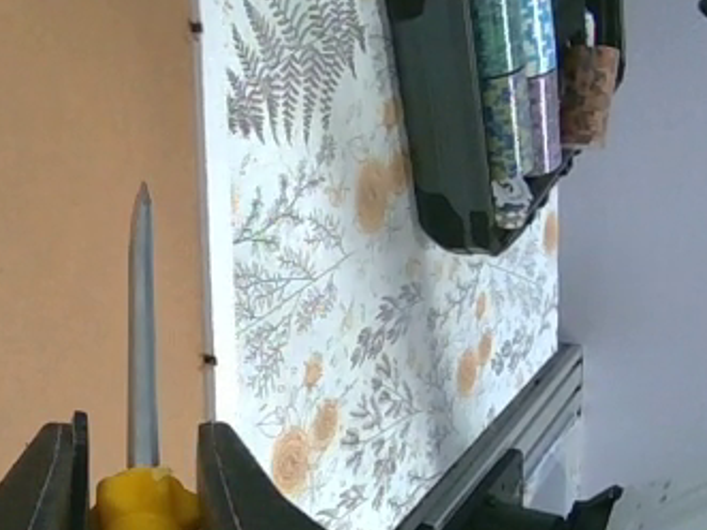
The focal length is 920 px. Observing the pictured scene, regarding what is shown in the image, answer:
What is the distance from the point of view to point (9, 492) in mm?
99

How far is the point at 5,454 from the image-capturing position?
0.30 meters

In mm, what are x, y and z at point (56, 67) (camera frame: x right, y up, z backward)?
(-103, 69, -311)

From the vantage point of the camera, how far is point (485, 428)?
2.784 ft

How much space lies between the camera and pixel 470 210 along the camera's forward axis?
0.61 m

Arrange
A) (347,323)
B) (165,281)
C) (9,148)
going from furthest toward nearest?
(347,323) > (165,281) > (9,148)

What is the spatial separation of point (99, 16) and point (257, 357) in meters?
0.21

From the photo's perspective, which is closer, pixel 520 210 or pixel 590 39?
pixel 520 210

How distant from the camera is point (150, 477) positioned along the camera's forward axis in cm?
11.9

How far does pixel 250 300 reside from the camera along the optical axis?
46.9 cm

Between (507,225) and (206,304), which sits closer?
(206,304)

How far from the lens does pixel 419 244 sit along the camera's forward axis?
0.65m

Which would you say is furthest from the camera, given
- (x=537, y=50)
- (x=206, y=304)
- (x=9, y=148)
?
(x=537, y=50)

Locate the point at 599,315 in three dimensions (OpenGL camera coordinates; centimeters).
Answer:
(24.5, -5.4, -101.6)

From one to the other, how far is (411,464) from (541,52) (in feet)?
0.94

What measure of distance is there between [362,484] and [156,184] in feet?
0.98

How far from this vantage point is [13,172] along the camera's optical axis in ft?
0.97

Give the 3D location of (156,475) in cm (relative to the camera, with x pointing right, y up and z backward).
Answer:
(-2.6, -2.8, -12.0)

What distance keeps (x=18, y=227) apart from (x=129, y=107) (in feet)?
0.25

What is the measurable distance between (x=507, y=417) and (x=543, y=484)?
0.11m

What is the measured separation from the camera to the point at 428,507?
0.70 meters

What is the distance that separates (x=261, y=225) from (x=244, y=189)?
0.081 feet

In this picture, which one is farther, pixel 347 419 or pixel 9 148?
pixel 347 419
